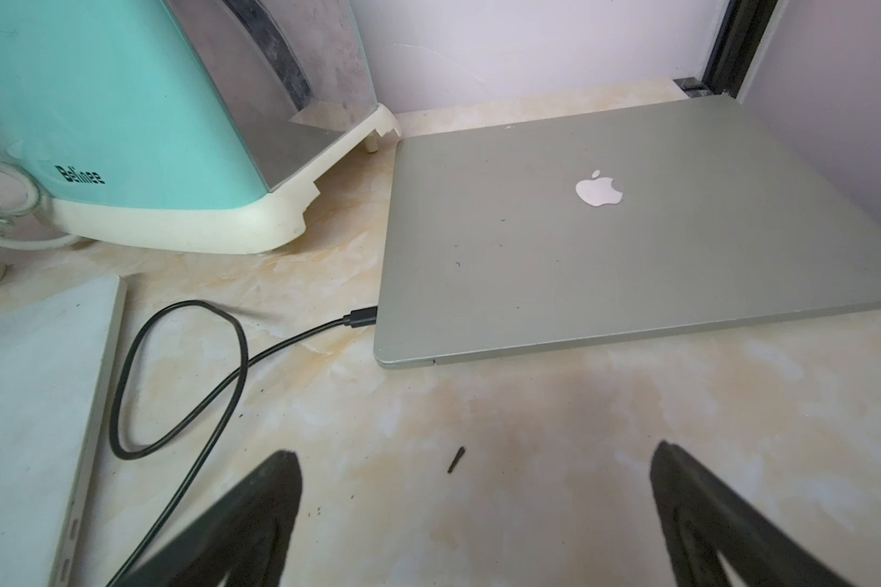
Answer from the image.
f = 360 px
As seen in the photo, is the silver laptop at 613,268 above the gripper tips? Yep.
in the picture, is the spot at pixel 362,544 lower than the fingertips Yep.
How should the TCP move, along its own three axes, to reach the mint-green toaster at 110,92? Go 19.2 cm left, 8.1 cm up and 14.1 cm forward.
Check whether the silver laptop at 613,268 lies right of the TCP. yep
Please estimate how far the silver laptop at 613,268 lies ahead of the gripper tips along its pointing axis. Approximately 14.8 cm.
